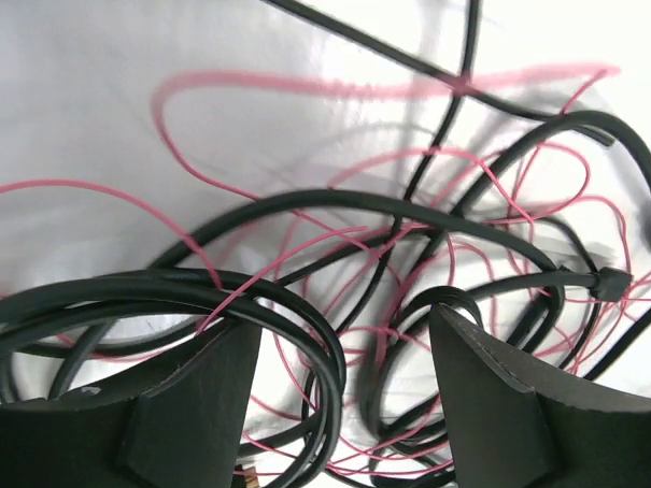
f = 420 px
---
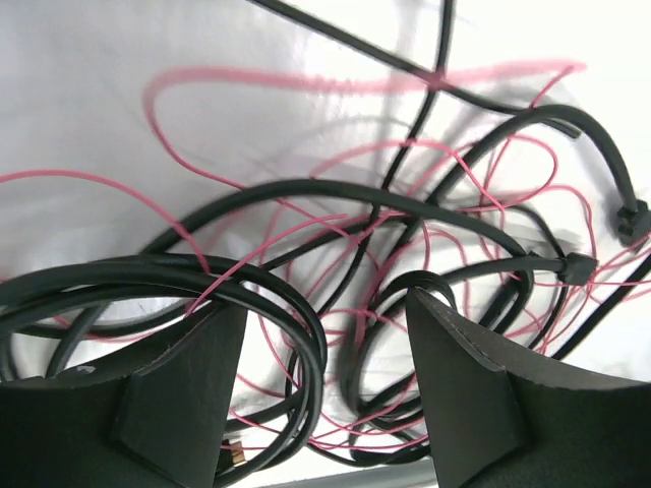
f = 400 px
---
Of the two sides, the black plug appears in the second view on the right.
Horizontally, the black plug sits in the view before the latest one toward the right.
